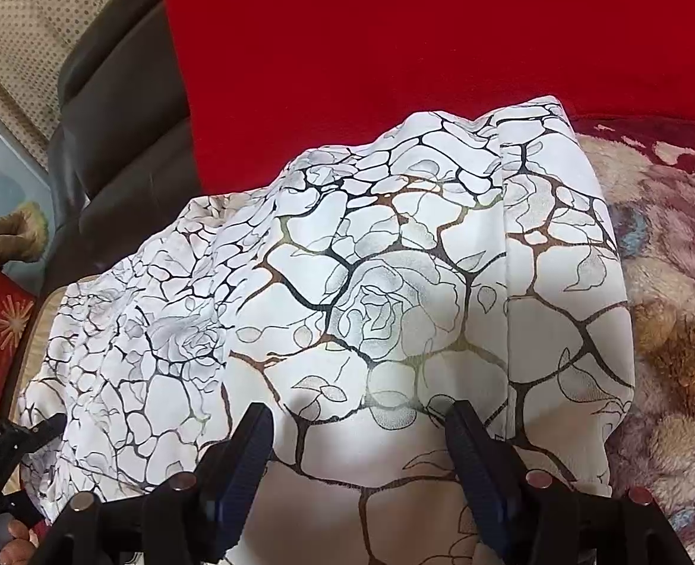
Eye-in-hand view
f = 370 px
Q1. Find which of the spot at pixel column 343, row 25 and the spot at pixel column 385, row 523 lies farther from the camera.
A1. The spot at pixel column 343, row 25

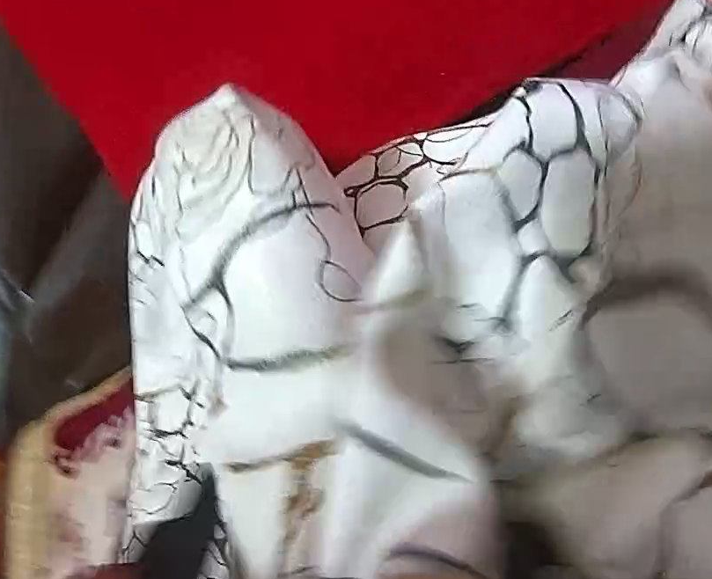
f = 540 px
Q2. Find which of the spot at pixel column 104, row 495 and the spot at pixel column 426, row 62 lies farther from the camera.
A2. The spot at pixel column 104, row 495

